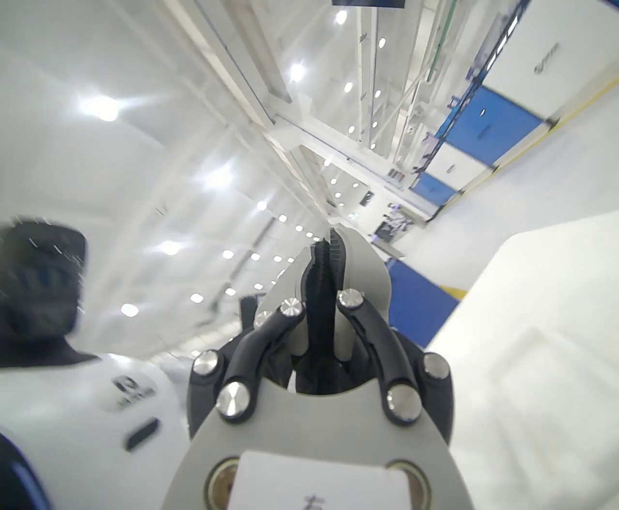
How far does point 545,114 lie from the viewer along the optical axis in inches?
101.85

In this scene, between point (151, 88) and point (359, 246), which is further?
point (151, 88)

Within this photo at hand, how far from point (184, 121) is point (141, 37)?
103.6cm

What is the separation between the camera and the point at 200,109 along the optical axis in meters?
3.213

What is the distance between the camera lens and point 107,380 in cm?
32.1

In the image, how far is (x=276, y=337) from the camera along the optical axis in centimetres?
7.5

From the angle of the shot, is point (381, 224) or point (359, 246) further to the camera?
point (381, 224)

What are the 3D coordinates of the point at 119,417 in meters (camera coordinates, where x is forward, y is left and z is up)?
(0.287, 0.279, -0.248)

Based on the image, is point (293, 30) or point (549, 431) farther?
point (293, 30)

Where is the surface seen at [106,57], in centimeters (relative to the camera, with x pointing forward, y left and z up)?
(206.7, 216.4, 189.8)

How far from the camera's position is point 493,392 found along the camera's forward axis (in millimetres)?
397

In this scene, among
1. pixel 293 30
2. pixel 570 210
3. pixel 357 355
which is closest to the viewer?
pixel 357 355

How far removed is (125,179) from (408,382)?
3873 mm

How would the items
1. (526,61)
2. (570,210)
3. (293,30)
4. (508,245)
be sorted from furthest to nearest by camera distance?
(293,30) → (526,61) → (570,210) → (508,245)

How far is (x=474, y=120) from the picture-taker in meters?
3.411

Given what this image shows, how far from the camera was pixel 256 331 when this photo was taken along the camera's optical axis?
0.077 meters

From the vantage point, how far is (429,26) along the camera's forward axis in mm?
3798

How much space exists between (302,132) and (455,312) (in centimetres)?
461.6

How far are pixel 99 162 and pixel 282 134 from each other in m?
2.984

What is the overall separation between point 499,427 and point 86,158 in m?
3.772

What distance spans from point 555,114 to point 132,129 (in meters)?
5.093

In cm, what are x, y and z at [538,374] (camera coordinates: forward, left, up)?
(33.4, -35.1, -21.0)

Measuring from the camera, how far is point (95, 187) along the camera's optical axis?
2.596 metres
